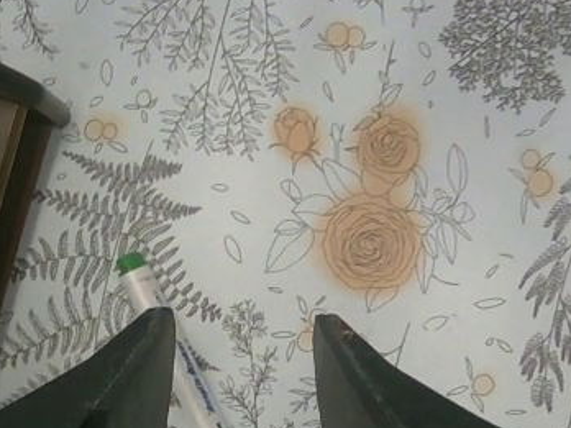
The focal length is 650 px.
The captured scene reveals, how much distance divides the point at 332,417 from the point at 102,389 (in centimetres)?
4.3

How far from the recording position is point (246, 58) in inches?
10.73

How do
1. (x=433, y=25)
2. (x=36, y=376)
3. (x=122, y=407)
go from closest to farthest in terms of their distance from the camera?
(x=122, y=407)
(x=36, y=376)
(x=433, y=25)

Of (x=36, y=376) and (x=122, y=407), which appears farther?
(x=36, y=376)

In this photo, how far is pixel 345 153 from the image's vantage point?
0.900 feet

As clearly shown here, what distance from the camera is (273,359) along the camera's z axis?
267 mm

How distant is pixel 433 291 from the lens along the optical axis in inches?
10.81

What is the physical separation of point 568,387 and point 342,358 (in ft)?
0.68

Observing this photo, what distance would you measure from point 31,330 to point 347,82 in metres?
0.17

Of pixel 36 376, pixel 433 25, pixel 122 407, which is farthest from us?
pixel 433 25

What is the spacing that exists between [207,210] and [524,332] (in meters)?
0.14

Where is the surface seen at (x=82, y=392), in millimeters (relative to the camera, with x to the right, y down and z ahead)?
(-29, 26, 91)

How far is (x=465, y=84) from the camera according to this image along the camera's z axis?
280 mm

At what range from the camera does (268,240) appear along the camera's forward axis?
0.27 metres

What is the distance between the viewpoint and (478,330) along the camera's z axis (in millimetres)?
275

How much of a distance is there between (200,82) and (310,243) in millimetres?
81

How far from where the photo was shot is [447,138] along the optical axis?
10.96 inches

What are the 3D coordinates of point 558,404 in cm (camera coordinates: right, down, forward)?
(11.7, 8.2, 27.7)

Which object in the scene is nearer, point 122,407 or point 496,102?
point 122,407

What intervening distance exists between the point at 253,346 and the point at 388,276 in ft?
0.21

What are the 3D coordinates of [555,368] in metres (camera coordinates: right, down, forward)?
(0.115, 0.066, 0.277)

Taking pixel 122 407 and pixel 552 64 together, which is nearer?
pixel 122 407

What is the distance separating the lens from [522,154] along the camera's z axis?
28.1cm
